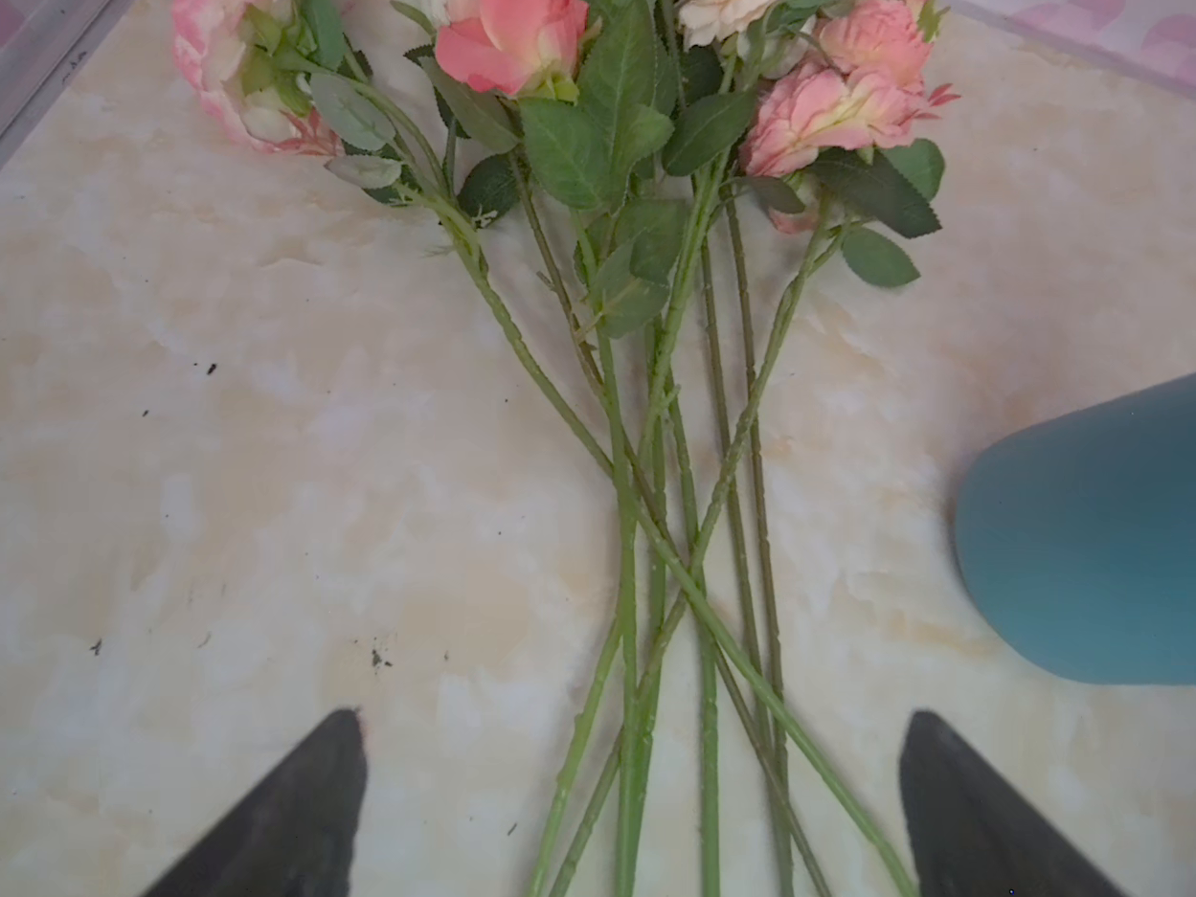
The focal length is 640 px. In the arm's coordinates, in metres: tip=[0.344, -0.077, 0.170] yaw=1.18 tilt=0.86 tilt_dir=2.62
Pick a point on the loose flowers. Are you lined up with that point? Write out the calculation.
Loose flowers: pixel (627, 105)
Where the gripper would land if lowered vertically: (556, 699)
Offset right in the image ≈ 0.020 m
Offset up in the image ≈ 0.212 m
Image right, in the arm's axes = (cos(yaw), sin(yaw)) = (cos(1.18), sin(1.18)) = (0.381, 0.925)
Image up, in the arm's axes = (-sin(yaw), cos(yaw)) = (-0.925, 0.381)
Move = offset right · image right + offset up · image up = 0.020 · (0.381, 0.925) + 0.212 · (-0.925, 0.381) = (-0.188, 0.099) m
New position = tip + move = (0.344, -0.077) + (-0.188, 0.099) = (0.156, 0.022) m
Distance to move = √((-0.188)² + 0.099²) = 0.212 m
Lined up (within 0.02 m)? 0.212 ≥ 0.02, so no
